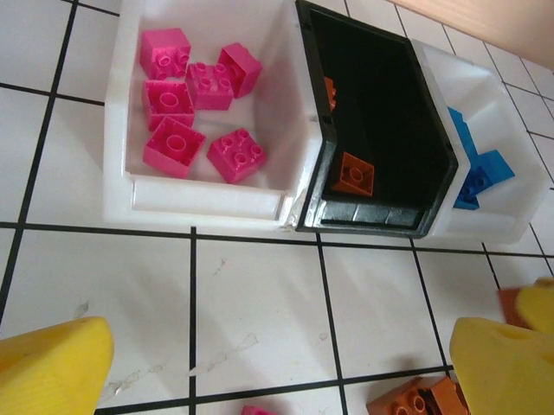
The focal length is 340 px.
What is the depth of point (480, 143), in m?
0.363
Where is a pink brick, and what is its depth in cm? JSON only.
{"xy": [235, 155], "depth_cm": 24.6}
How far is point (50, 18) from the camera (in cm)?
26.4
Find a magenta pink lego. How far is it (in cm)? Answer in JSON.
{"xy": [245, 69], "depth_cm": 27.8}
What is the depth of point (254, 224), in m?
0.223
